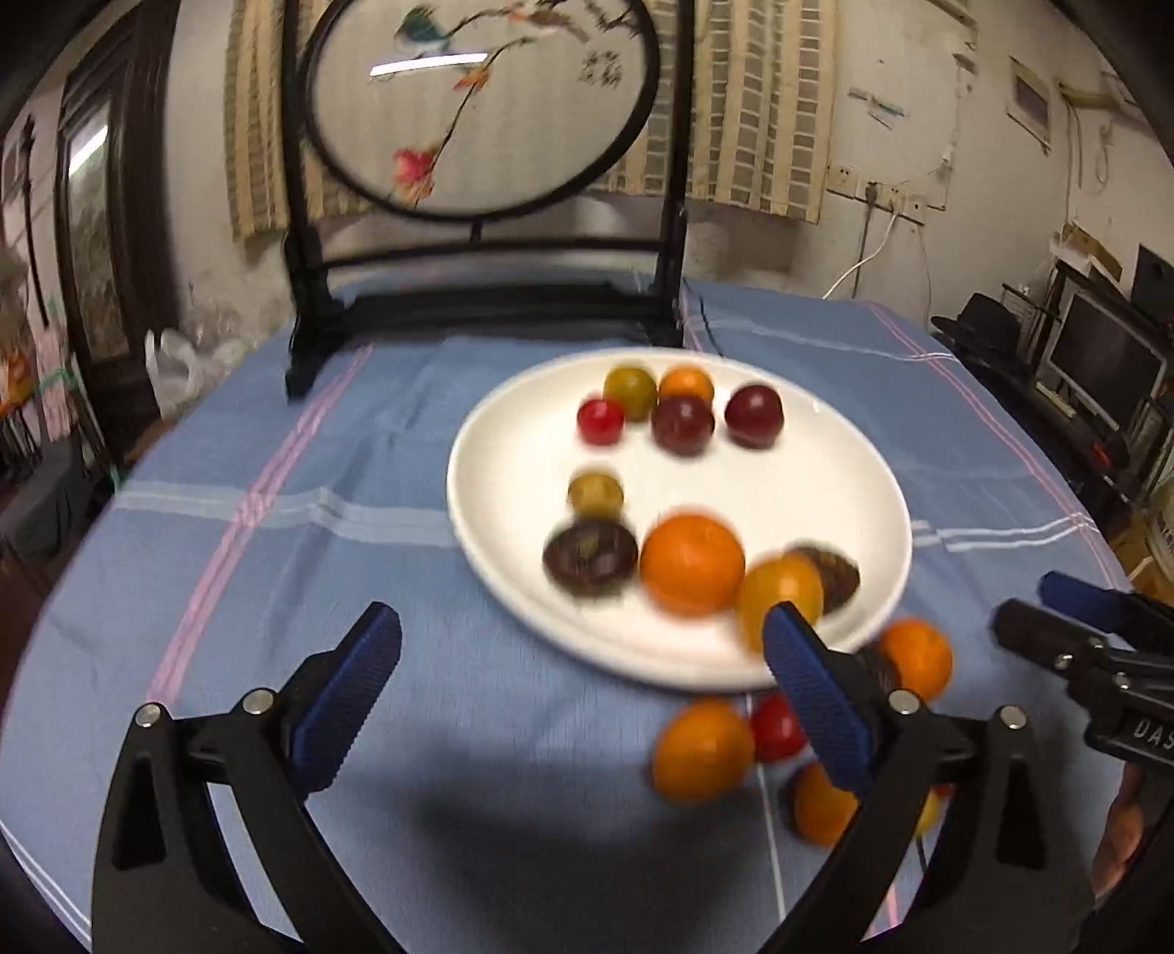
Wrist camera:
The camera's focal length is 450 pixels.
If you rotated this photo by 180 degrees, would the black-framed round embroidered screen be the higher of the two, compared with the red tomato seen at x=600, y=420?

no

If this image were a map with north pointing up, which of the red tomato seen at x=600, y=420 or the black-framed round embroidered screen would lie further north?

the black-framed round embroidered screen

What sign is the white plate seen at x=807, y=470's horizontal offset from centre if leftward counts as positive, positive or negative?

negative

